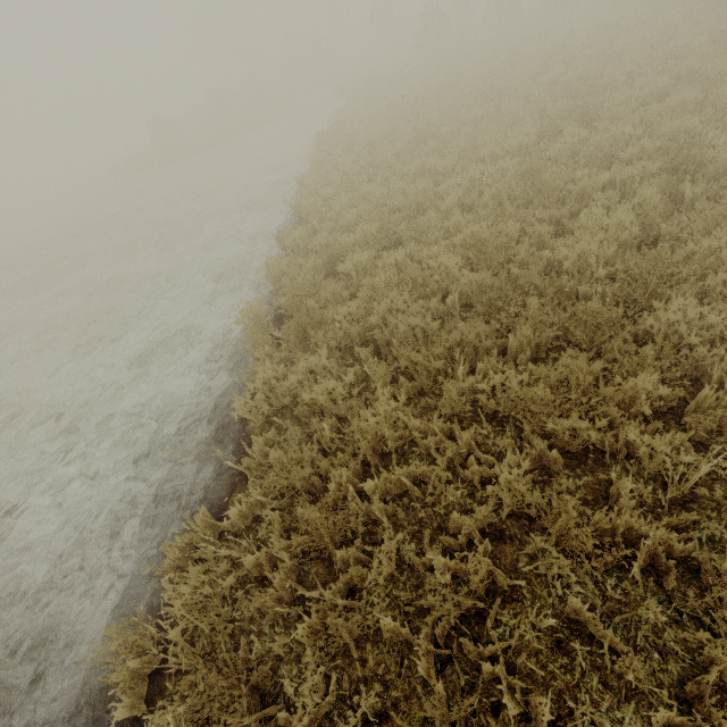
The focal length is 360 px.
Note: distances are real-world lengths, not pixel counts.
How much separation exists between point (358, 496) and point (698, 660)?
101 inches

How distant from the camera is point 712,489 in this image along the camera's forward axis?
2.82 m

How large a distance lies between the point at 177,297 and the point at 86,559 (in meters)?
6.29

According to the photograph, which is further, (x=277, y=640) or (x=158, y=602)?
(x=158, y=602)

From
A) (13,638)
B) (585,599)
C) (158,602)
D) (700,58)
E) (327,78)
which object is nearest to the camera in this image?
(585,599)

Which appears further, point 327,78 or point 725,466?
point 327,78

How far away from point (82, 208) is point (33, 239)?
4683mm

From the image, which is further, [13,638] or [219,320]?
[219,320]

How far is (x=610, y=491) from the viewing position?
9.57 ft

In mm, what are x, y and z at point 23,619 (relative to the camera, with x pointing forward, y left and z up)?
(3816, 3572, -2689)

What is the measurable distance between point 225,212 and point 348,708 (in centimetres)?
1420

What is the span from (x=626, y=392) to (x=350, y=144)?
478 inches

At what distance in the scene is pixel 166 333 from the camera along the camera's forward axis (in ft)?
25.3

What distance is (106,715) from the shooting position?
115 inches

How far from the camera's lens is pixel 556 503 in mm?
2600

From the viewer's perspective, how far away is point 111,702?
117 inches

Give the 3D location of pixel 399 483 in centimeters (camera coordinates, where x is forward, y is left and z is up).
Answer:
(341, -34, -112)

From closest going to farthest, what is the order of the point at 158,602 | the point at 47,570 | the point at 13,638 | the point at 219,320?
the point at 158,602 → the point at 13,638 → the point at 47,570 → the point at 219,320

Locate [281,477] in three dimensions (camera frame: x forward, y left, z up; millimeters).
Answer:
(3621, 820, -1137)

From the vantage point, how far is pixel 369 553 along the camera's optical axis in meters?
3.19
